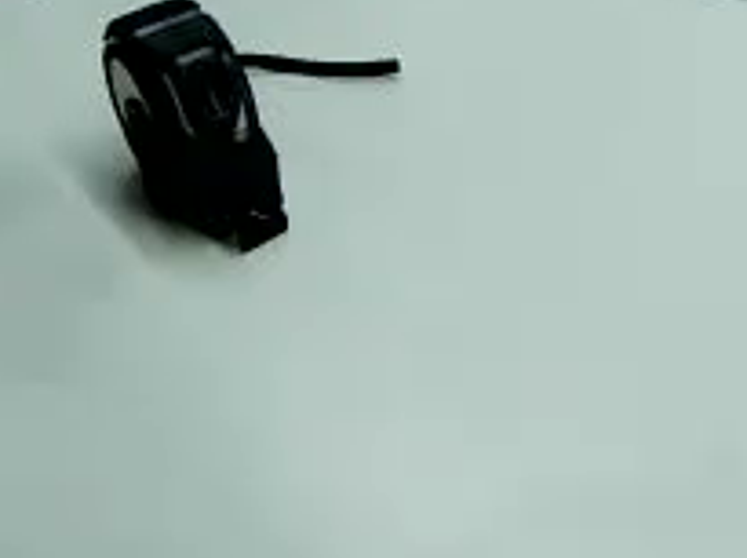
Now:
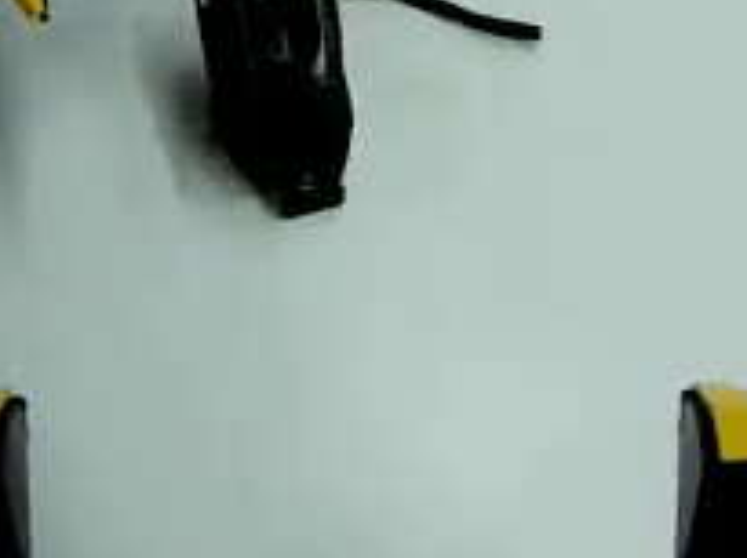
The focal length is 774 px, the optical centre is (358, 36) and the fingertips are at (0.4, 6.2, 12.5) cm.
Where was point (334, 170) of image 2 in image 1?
[275, 203]
